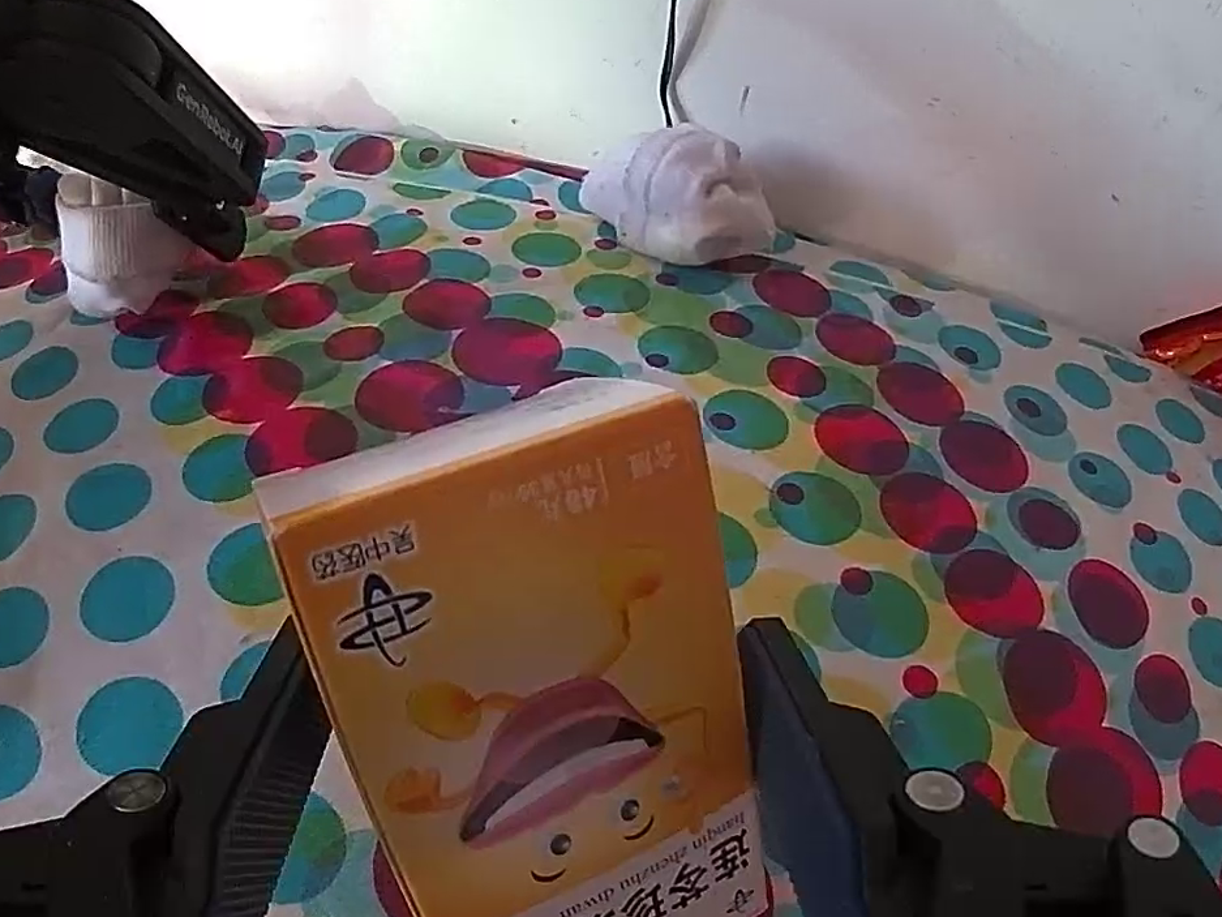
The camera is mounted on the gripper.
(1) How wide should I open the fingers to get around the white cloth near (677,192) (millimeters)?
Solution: The white cloth near (677,192) is approximately 63 millimeters in width.
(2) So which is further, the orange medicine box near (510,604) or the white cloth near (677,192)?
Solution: Seen from the camera, of the orange medicine box near (510,604) and the white cloth near (677,192) the further one is the white cloth.
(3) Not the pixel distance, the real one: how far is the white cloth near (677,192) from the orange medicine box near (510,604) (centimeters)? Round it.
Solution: The white cloth near (677,192) and the orange medicine box near (510,604) sit about 22 centimeters from each other.
